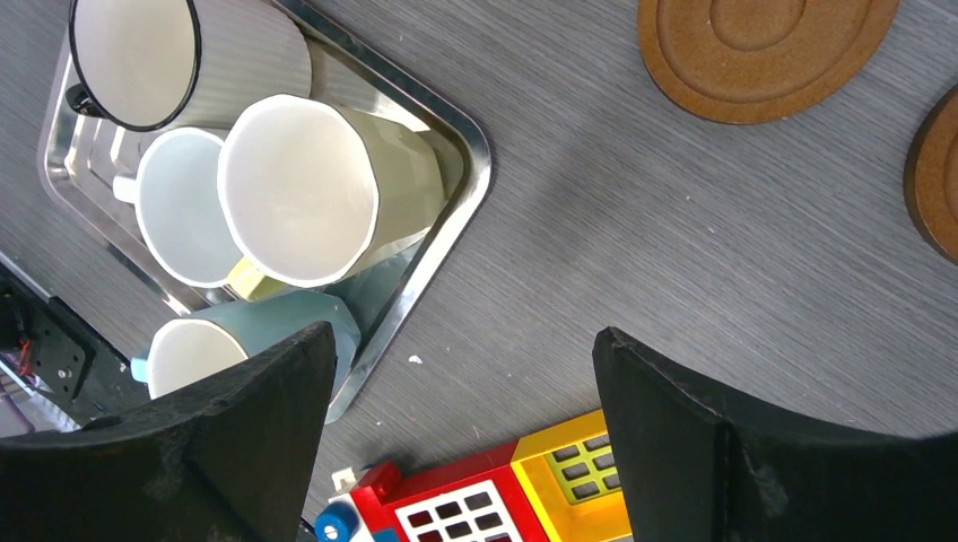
How far must the arm move sideways so the gripper is aligned with the coaster seen at (x=749, y=59)? A rough figure will do. Reply in plain English. -> 5 inches right, roughly.
is the white cup seen at (x=181, y=61) left of the jaws -> Yep.
Report the distance the metal tray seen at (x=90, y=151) lies ahead of the fingertips along the gripper's heading. A rough figure will do. Reply in plain English. -> Estimated 10 inches.
Where does the metal tray sit, left or right, with respect to the gripper? Reply in plain English. -> I'm going with left.
How far forward is the white cup seen at (x=181, y=61), measured from the fingertips along where the gripper points? A rough figure will do. Reply in plain English. -> Approx. 6 inches.
how far is the coaster seen at (x=749, y=59) in front of gripper along the direction its pointing
A rough figure will do. Reply in plain English. -> That'd be 6 inches.
